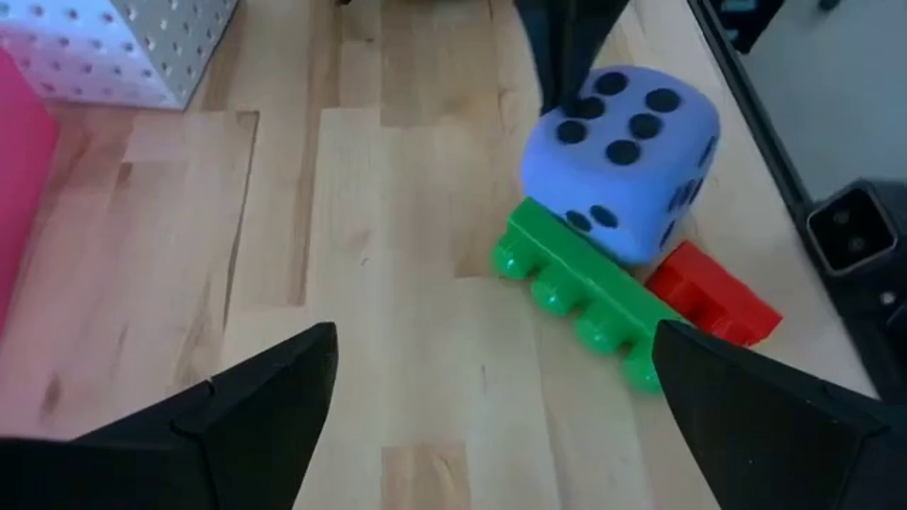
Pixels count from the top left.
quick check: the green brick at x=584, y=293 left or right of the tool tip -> right
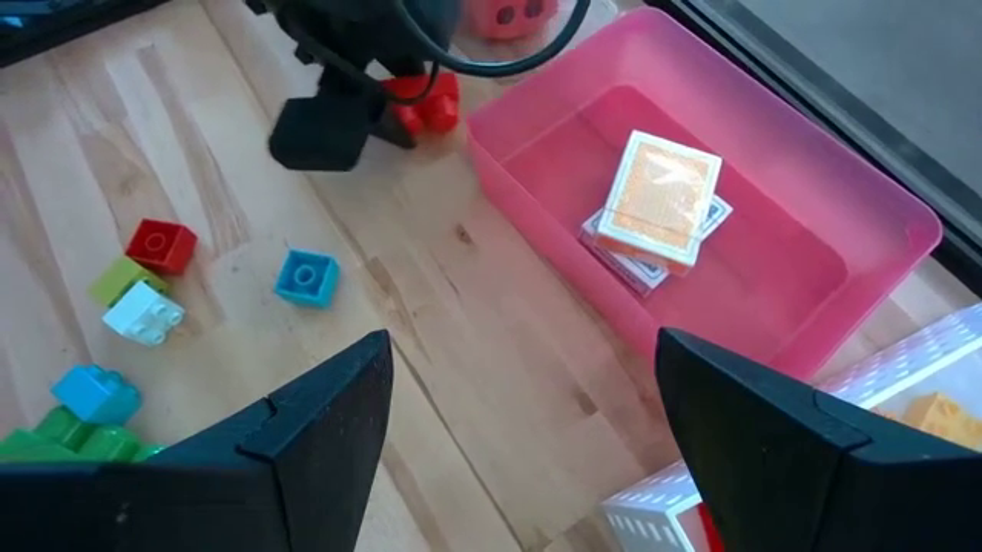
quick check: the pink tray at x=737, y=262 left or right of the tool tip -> right
